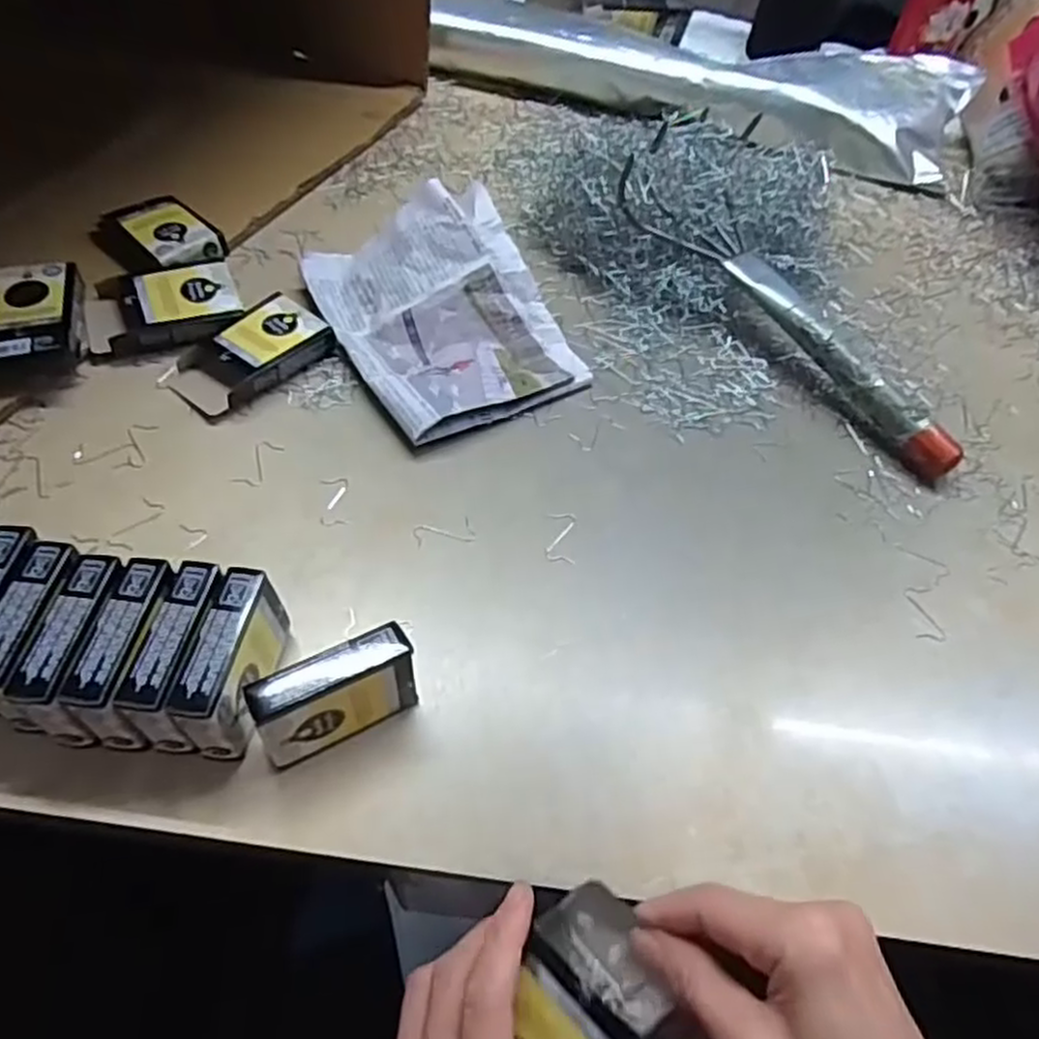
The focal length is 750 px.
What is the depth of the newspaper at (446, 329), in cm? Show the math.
Edge pixels: (422, 182), (547, 402)
Actual size ~ 17.3 cm
Apparent size = sqrt((547 - 422)**2 + (402 - 182)**2) = 253 px
Depth = focal length * actual size / apparent size = 750 * 17.3 / 253 = 51.3 cm
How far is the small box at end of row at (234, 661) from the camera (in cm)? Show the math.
Edge pixels: (267, 576), (196, 750)
Actual size ~ 8.8 cm
Apparent size = sqrt((267 - 196)**2 + (750 - 576)**2) = 188 px
Depth = focal length * actual size / apparent size = 750 * 8.8 / 188 = 35.1 cm
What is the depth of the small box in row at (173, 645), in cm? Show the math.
Edge pixels: (184, 561), (157, 750)
Actual size ~ 8.9 cm
Apparent size = sqrt((184 - 157)**2 + (750 - 561)**2) = 191 px
Depth = focal length * actual size / apparent size = 750 * 8.9 / 191 = 34.9 cm
